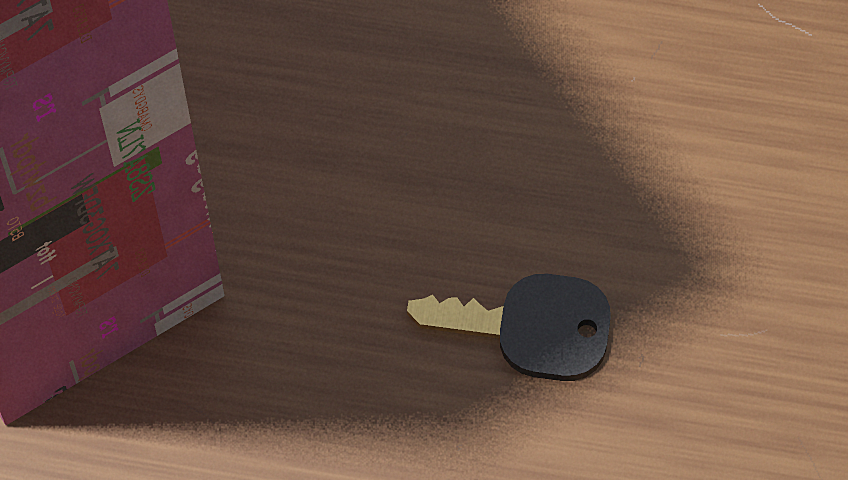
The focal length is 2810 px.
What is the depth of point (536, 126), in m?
0.59
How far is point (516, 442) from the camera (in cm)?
56.3
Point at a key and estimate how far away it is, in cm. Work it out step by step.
Position in the image: (532, 324)
Edges: (407, 308), (607, 333)
Size in pixels = √((607 − 407)² + (333 − 308)²) = 202 px
True size ≈ 4.1 cm
Depth = focal length × true size ÷ size in pixels = 2810 × 4.1 ÷ 202 = 57.0 cm
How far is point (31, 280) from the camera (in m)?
0.52
